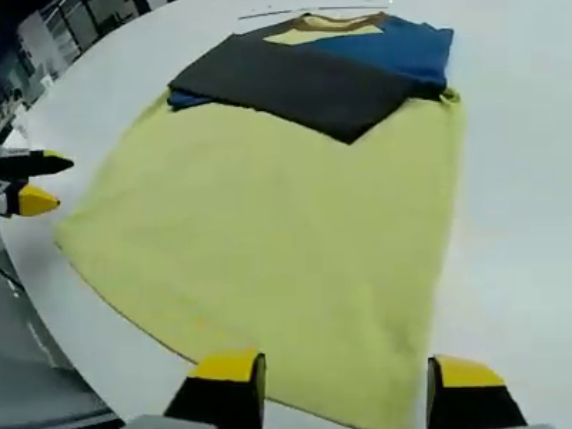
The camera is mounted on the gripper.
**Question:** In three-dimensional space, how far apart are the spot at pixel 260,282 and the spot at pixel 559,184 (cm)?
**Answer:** 20.6 centimetres

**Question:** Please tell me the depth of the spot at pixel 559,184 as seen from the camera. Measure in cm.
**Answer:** 13.8 centimetres

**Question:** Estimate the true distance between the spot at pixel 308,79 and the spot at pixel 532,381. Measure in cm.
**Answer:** 29.3 centimetres

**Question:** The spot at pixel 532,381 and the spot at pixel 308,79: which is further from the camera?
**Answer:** the spot at pixel 308,79

